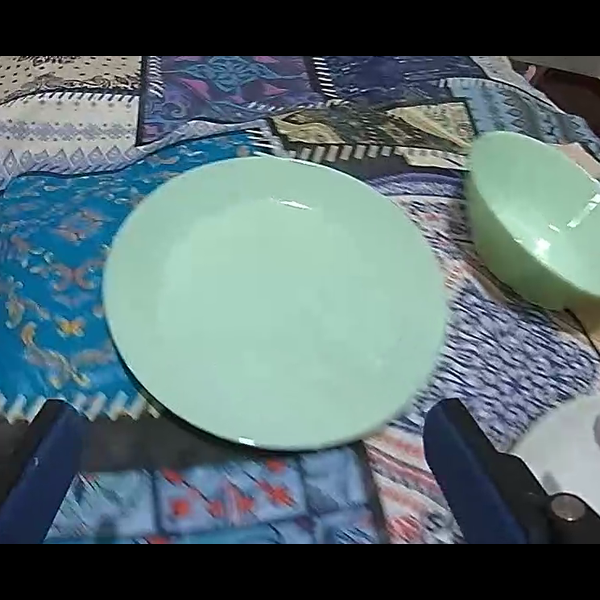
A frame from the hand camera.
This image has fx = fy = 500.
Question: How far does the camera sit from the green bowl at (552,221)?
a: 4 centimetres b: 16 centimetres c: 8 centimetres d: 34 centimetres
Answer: d: 34 centimetres

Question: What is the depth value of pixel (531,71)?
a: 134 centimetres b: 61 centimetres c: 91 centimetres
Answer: a: 134 centimetres

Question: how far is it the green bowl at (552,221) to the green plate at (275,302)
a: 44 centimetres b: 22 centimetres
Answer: b: 22 centimetres

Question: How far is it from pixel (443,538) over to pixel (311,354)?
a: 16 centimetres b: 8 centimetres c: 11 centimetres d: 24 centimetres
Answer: c: 11 centimetres

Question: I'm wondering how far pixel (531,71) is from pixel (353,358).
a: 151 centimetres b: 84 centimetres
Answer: a: 151 centimetres

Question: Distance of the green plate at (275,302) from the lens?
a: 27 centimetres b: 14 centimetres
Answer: a: 27 centimetres

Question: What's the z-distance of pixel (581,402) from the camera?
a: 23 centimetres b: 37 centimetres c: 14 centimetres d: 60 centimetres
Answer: a: 23 centimetres

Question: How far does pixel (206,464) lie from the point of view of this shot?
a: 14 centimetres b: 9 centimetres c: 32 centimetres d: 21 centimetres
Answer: d: 21 centimetres

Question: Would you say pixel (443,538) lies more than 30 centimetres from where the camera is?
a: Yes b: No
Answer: b: No

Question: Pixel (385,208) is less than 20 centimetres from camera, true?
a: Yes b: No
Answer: b: No

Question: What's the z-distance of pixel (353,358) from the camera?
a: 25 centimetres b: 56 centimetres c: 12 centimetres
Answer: a: 25 centimetres

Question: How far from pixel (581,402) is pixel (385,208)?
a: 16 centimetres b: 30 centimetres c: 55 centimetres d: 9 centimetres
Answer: a: 16 centimetres

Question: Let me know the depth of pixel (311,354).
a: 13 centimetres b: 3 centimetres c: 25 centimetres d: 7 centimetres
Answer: c: 25 centimetres

